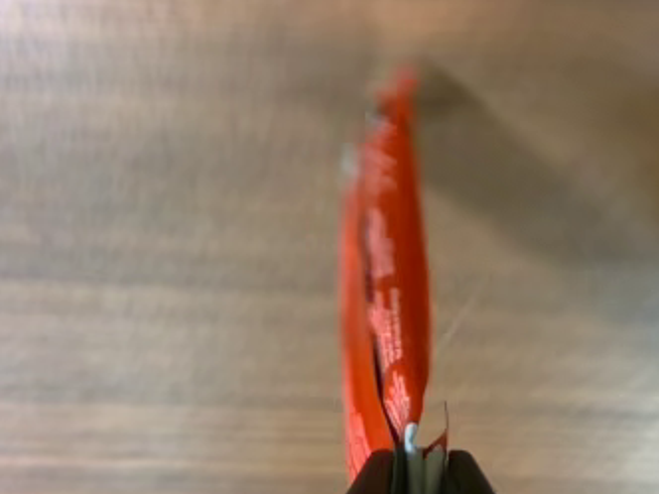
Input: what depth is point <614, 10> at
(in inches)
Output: about 7.0 in
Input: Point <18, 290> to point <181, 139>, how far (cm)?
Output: about 7.9 cm
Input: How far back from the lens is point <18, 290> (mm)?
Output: about 233 mm
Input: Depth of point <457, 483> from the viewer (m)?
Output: about 0.078 m
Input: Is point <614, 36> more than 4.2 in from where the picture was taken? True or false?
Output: true
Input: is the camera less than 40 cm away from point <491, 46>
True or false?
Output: true
